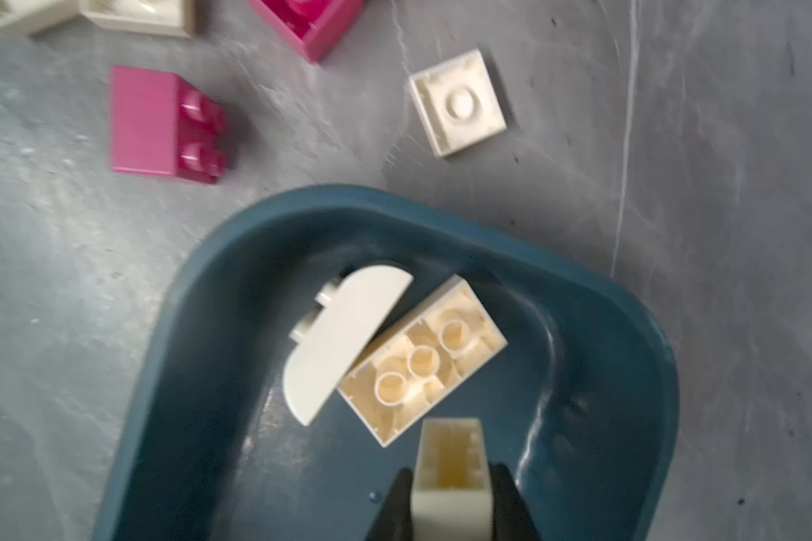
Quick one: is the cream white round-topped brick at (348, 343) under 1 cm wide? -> Nope.
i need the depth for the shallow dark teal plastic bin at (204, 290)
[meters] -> 0.108 m.
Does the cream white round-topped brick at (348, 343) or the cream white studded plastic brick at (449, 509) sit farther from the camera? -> The cream white round-topped brick.
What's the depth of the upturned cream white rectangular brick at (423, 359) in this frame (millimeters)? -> 156 mm.
